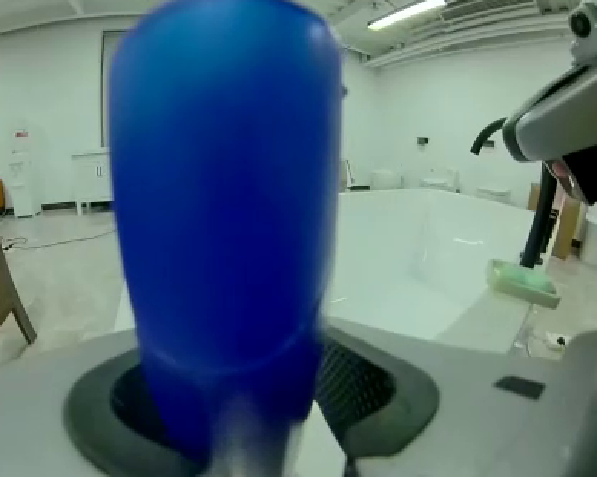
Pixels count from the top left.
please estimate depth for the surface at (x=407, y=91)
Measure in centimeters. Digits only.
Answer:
354
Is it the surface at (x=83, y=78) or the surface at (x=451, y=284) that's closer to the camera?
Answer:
surface at (x=451, y=284)
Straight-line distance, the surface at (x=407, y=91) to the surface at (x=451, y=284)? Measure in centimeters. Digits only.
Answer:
391
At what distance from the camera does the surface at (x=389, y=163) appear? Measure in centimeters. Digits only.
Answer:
427
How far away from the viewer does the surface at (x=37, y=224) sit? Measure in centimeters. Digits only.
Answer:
152
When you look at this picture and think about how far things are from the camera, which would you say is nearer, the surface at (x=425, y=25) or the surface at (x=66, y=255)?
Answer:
surface at (x=66, y=255)
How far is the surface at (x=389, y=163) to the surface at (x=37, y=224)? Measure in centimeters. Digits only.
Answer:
543
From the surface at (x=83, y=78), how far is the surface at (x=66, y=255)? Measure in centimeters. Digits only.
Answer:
244
